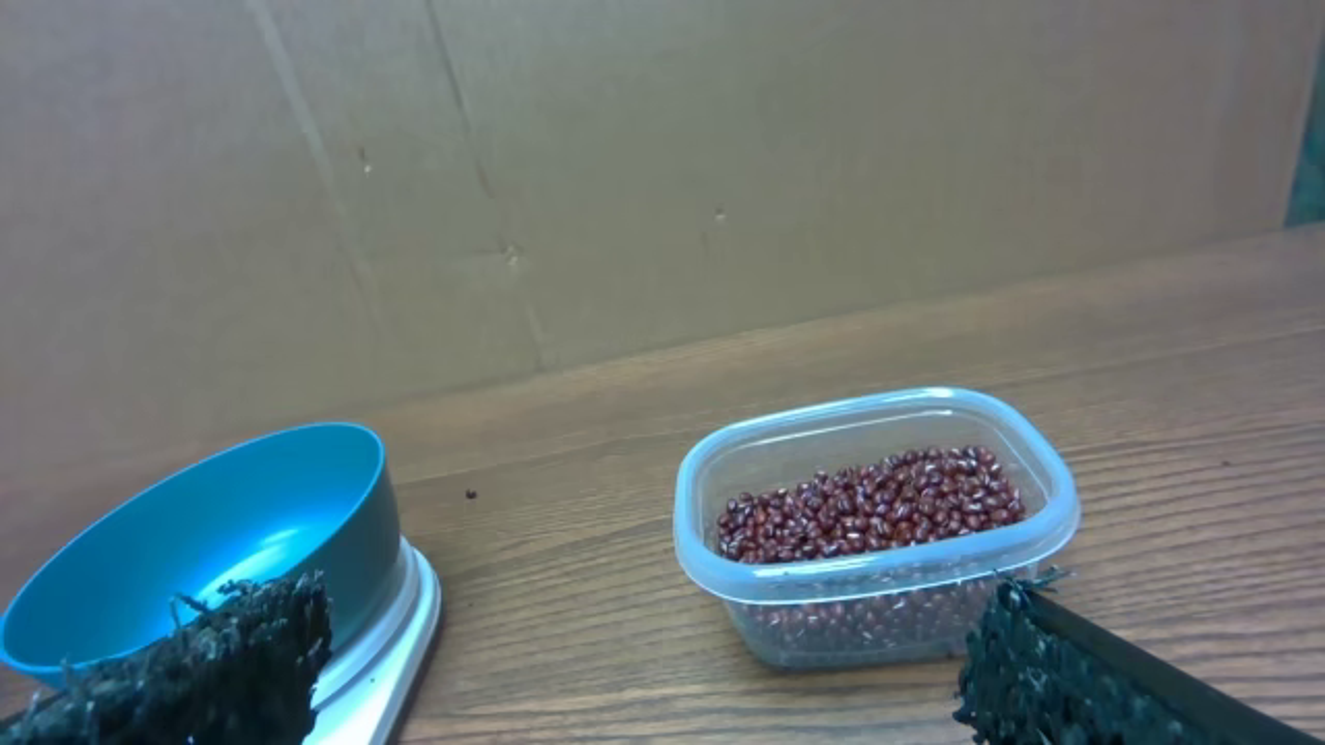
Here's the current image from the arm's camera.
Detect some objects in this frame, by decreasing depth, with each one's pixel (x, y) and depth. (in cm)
1. blue bowl: [301, 499]; 39.4 cm
2. white kitchen scale: [359, 698]; 30.5 cm
3. clear plastic container: [922, 603]; 25.1 cm

